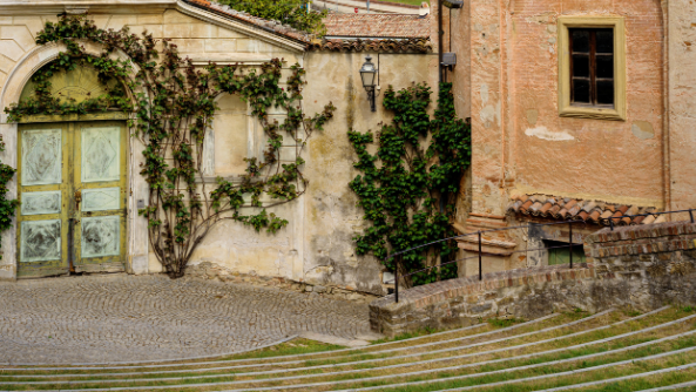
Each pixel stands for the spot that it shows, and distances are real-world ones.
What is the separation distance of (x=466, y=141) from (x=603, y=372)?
6165 millimetres

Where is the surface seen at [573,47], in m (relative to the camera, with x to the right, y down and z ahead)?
(3.17, -2.09, 13.19)

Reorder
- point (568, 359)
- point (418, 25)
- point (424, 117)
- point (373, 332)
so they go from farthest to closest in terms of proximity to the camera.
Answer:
point (418, 25), point (424, 117), point (373, 332), point (568, 359)

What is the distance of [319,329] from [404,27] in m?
24.8

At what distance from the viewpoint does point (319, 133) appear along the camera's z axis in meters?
14.8

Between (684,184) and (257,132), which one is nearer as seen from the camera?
(684,184)

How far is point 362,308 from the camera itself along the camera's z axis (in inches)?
561

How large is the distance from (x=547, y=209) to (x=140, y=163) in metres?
6.27

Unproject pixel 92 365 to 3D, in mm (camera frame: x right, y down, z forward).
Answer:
(-2676, 1776, 9605)

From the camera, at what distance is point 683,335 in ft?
30.1

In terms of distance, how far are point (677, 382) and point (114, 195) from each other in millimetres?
9465

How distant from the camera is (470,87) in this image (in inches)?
536

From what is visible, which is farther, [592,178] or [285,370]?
[592,178]

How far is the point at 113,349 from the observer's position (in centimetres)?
1095

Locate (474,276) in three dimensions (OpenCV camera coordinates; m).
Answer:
(1.62, 1.03, 12.00)

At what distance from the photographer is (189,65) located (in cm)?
1443

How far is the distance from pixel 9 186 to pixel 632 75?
9093mm

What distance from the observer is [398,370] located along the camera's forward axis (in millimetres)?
8788

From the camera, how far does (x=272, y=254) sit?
14913 mm

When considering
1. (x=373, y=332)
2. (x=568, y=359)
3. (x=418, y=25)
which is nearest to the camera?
(x=568, y=359)

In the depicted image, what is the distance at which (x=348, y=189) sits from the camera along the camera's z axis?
14.7m

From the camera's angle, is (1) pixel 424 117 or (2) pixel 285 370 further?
(1) pixel 424 117

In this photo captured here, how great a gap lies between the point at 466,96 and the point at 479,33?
0.95 metres
